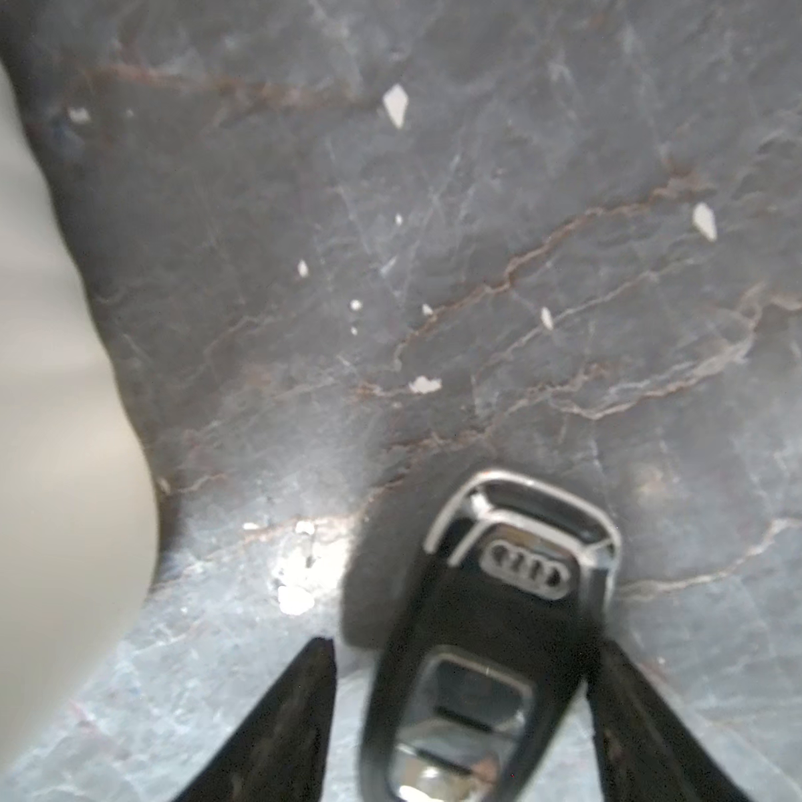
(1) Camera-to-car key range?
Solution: 8.9 centimeters
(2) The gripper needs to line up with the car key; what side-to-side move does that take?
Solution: right 0.6 centimeters
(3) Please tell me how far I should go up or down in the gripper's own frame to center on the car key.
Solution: up 1.0 centimeters
